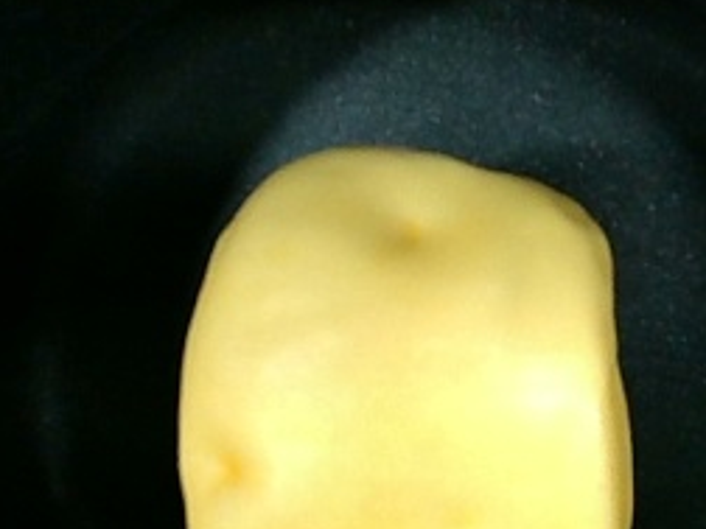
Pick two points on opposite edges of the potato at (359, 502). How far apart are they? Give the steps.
Physical size ~ 5.0 cm
Endpoints: (186, 502), (631, 502)
Size in the image = 631 - 186 = 445 px
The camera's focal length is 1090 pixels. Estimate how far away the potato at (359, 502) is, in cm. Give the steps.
Distance from the camera = focal length * physical size / size in the image = 1090 * 5.0 / 445 = 12.2 cm
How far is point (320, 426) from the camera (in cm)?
11.6
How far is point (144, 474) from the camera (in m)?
0.191
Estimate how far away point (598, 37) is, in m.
0.183
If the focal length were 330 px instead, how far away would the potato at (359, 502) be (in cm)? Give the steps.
Distance from the camera = focal length * physical size / size in the image = 330 * 5.0 / 445 = 3.7 cm
